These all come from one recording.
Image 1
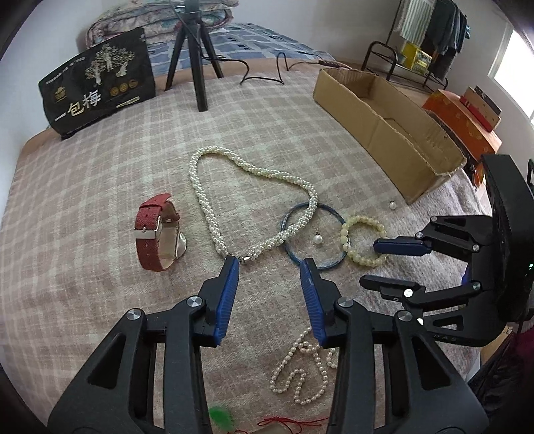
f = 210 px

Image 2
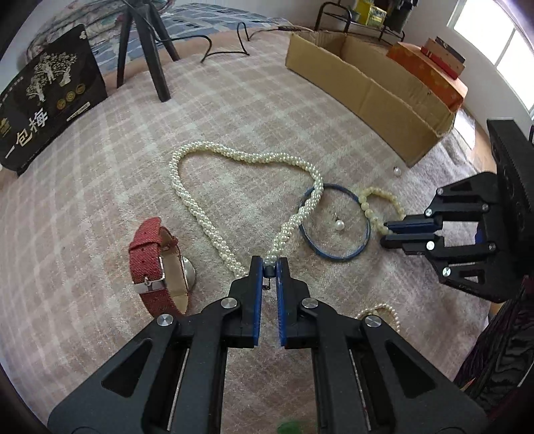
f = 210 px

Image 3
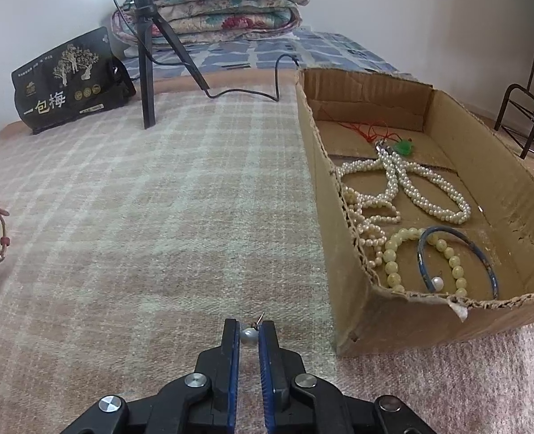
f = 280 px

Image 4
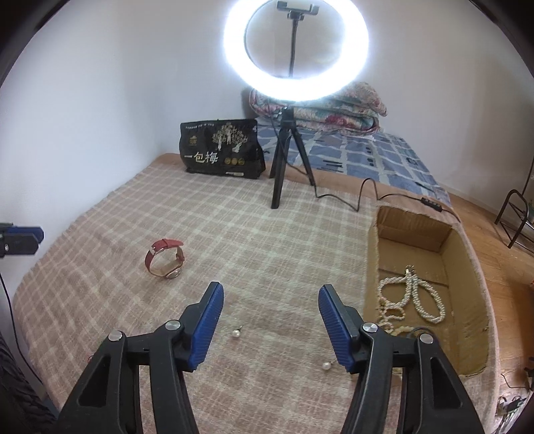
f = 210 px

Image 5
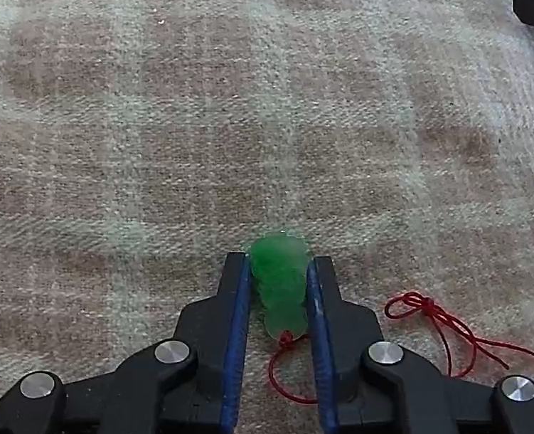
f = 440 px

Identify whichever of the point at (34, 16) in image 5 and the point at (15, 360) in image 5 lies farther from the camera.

The point at (34, 16) in image 5.

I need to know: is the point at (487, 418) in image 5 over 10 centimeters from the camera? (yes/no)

No.

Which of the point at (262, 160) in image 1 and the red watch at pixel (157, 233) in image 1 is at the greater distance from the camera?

The point at (262, 160) in image 1.

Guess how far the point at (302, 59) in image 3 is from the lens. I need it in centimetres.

64 centimeters.

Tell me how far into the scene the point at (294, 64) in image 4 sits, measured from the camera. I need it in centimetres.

27 centimeters.

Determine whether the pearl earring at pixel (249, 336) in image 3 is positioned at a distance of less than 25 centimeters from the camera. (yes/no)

Yes.

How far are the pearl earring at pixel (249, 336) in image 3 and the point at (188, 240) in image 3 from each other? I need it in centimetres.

8 centimeters.

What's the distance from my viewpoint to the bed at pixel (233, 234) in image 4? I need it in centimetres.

34 centimeters.

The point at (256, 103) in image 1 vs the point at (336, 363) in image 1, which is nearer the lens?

The point at (336, 363) in image 1.

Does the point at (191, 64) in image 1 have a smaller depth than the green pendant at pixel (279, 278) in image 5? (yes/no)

No.

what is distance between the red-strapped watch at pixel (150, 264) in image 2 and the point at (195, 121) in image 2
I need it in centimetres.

17 centimeters.

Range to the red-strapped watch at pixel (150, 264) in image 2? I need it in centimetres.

9 centimeters.

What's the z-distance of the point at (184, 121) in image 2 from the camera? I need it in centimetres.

20 centimeters.

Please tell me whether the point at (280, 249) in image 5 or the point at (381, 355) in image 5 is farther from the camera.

The point at (280, 249) in image 5.

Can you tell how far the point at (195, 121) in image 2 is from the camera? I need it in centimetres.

20 centimeters.

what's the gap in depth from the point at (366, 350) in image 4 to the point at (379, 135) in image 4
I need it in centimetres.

103 centimeters.

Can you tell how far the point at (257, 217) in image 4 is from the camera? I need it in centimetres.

38 centimeters.

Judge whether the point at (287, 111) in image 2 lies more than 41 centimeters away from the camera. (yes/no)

No.

